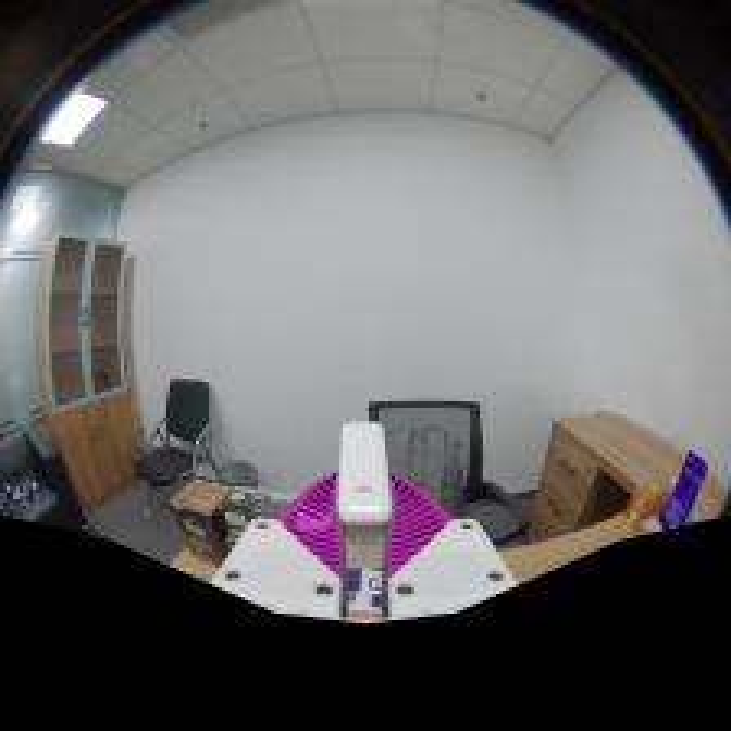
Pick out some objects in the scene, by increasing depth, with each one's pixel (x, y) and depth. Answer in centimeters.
brown cardboard box: [197, 510]; 33.9 cm
black mesh office chair: [435, 445]; 85.3 cm
wooden cabinet: [569, 478]; 87.5 cm
black chair: [181, 442]; 167.1 cm

